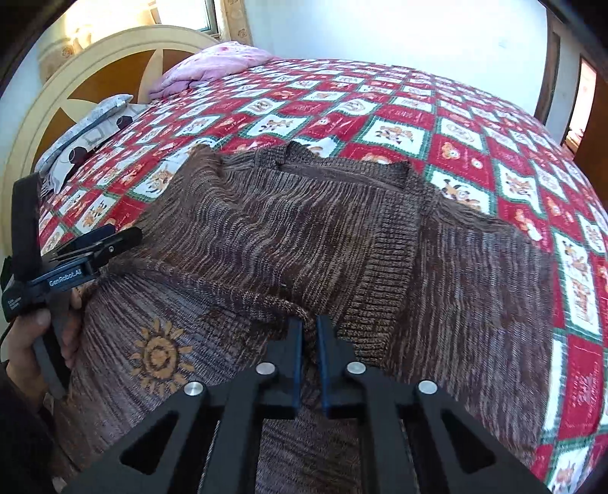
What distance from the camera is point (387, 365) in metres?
0.107

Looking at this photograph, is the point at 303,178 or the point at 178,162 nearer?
the point at 303,178

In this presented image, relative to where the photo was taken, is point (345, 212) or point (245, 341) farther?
point (345, 212)

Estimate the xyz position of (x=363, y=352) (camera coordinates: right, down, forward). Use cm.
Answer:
(3.0, 4.8, 11.3)

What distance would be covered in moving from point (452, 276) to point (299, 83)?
0.613m

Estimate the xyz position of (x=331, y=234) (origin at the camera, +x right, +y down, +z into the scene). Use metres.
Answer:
(0.017, -0.018, 0.154)

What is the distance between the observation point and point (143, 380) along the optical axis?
0.110 metres

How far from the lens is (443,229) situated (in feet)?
0.495

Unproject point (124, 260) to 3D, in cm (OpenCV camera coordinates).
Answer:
(-16.5, -0.1, 16.6)

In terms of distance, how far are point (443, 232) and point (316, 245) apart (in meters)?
0.095

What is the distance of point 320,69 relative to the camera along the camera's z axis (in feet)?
2.022

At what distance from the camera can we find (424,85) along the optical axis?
0.485 metres

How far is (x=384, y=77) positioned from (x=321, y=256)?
0.737 meters

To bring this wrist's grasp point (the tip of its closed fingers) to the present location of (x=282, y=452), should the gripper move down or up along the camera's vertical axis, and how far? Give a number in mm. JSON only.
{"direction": "down", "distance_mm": 61}

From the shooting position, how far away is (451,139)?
254mm

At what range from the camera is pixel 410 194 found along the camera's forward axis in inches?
6.83

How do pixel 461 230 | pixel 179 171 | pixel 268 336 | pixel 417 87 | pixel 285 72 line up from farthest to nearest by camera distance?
pixel 285 72, pixel 417 87, pixel 179 171, pixel 461 230, pixel 268 336

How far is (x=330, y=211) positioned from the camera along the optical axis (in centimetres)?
16.5

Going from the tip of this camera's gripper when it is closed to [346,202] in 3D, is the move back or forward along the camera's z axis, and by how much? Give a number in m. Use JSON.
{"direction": "forward", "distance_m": 0.040}

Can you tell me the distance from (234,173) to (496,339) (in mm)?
260

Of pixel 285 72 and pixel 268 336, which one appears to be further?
pixel 285 72

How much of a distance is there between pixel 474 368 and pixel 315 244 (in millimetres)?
128

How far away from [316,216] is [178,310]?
0.382ft

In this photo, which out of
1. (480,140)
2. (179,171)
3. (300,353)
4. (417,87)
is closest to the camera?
(300,353)

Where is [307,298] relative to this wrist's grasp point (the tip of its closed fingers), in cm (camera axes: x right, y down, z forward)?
(0.0, -1.6, 0.1)

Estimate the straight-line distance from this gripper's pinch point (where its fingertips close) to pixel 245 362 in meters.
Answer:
0.041

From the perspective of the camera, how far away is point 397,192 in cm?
17.2
